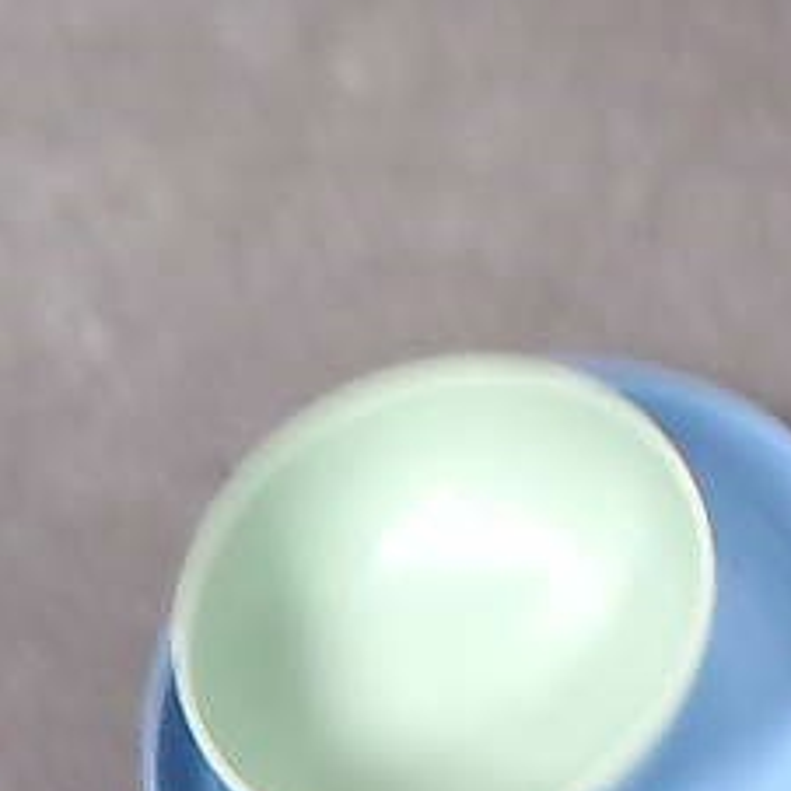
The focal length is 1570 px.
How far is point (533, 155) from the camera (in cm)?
51.6
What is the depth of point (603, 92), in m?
0.519
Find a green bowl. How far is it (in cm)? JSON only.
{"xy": [446, 589], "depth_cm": 44.8}
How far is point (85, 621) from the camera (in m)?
0.483
